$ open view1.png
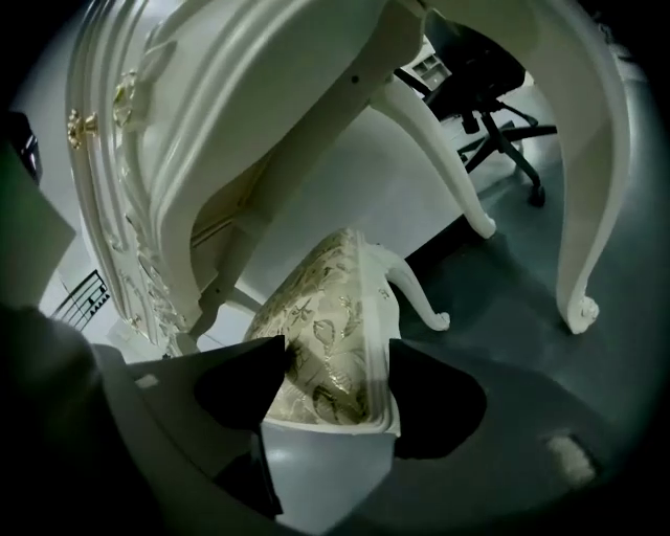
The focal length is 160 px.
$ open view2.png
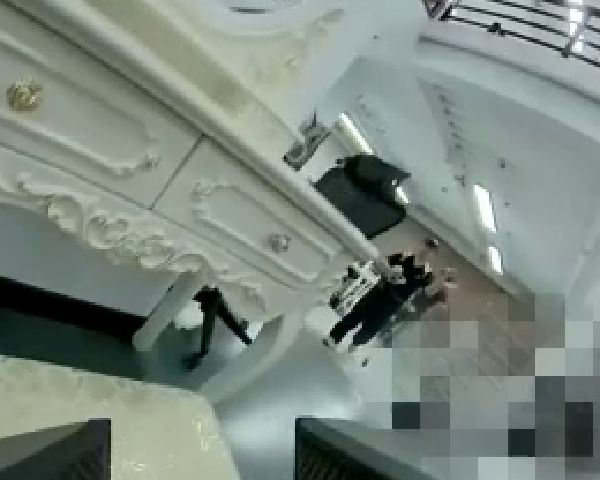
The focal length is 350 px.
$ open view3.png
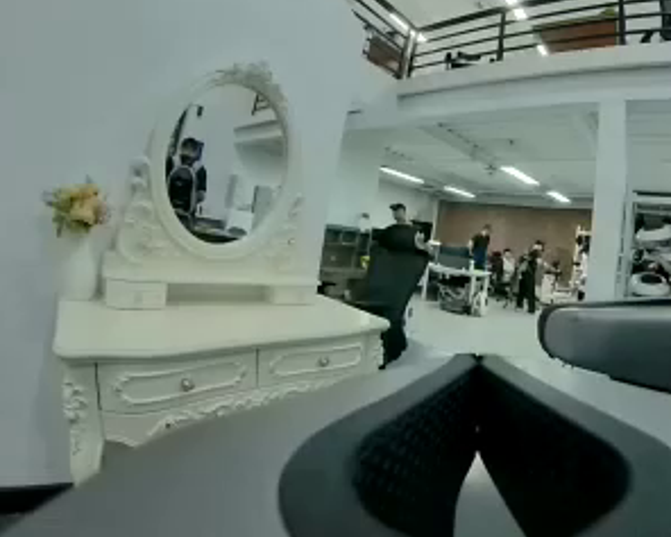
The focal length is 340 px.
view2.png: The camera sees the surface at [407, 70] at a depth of one hundred twenty-nine inches.
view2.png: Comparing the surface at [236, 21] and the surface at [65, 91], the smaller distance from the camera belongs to the surface at [65, 91].
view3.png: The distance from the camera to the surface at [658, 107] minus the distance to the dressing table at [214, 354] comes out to twenty-nine inches.
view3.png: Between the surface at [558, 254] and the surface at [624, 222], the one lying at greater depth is the surface at [558, 254].
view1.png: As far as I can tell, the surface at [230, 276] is twenty inches from the camera.
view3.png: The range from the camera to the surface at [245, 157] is fifty-two inches.
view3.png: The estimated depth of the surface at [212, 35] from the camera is forty-two inches.
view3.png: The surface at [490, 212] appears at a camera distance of two hundred thirteen inches.
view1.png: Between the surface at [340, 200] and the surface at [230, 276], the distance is eighteen inches.
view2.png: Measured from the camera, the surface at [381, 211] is sixty-two inches away.
